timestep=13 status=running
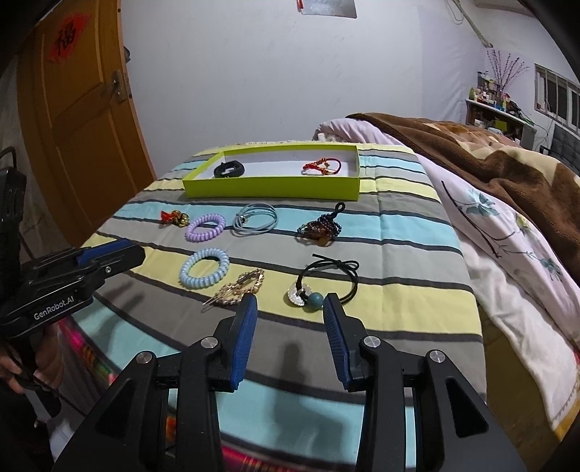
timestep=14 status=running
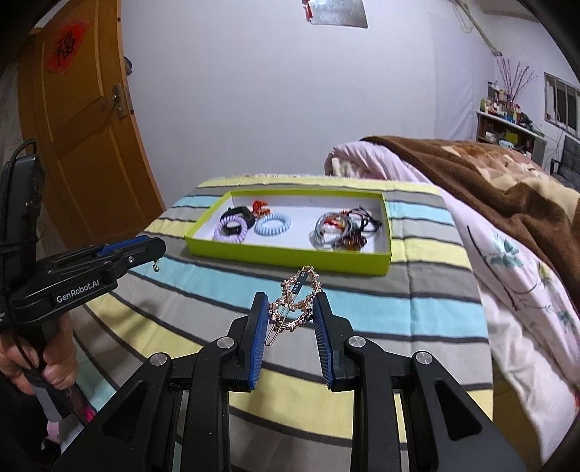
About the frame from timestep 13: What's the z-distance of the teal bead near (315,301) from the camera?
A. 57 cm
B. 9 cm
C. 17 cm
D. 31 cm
C
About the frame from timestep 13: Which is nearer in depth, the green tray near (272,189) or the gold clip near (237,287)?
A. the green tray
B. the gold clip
B
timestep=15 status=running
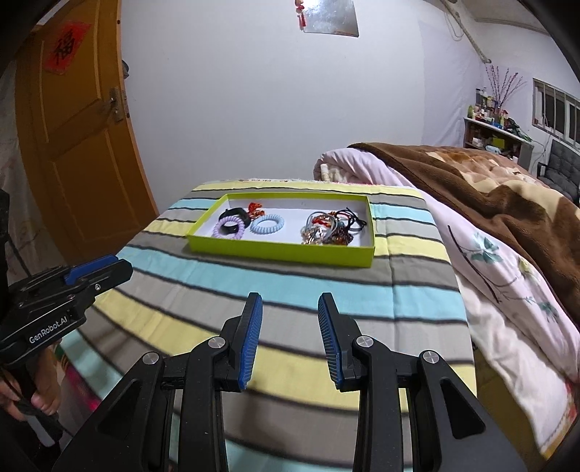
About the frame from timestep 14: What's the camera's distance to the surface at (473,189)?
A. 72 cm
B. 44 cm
B
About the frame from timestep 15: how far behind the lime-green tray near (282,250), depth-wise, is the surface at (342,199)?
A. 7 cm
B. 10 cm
B
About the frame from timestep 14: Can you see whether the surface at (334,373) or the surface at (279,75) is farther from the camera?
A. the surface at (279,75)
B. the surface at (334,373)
A
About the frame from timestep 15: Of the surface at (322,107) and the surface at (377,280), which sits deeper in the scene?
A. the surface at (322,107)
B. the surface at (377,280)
A
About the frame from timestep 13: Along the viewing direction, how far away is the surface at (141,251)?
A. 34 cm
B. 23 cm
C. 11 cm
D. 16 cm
D
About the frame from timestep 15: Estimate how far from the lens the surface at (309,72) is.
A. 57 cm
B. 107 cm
B
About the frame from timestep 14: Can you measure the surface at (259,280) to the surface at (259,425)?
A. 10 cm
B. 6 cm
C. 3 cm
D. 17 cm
D
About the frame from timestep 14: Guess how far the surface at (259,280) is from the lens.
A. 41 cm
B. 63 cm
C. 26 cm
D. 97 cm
C
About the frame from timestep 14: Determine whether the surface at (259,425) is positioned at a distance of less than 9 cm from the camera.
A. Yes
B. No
B
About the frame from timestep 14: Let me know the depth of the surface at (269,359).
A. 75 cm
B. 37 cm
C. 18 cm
C
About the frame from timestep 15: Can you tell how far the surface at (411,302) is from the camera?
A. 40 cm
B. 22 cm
B
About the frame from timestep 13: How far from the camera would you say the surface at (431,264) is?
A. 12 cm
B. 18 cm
B
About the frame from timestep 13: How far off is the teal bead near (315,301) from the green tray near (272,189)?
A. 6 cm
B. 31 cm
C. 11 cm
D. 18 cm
D
